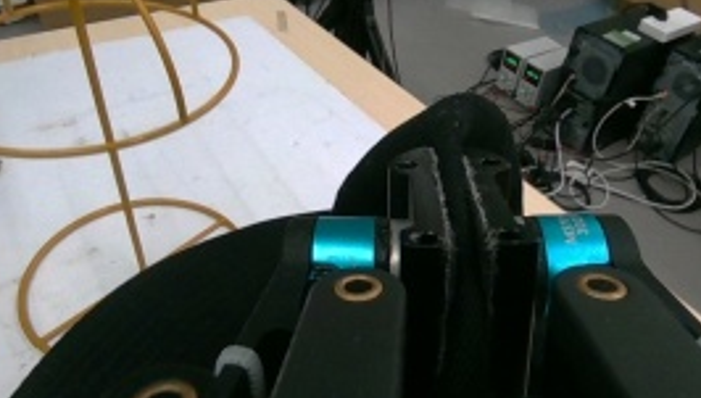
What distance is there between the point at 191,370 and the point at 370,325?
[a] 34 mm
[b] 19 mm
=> b
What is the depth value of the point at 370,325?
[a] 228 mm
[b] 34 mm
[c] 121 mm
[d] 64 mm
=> d
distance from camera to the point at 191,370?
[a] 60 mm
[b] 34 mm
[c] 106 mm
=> a
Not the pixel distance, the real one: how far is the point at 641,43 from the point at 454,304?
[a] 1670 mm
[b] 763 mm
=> a
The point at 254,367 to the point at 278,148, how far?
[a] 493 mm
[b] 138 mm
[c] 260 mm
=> a
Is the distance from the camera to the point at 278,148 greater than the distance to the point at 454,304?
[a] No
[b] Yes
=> b
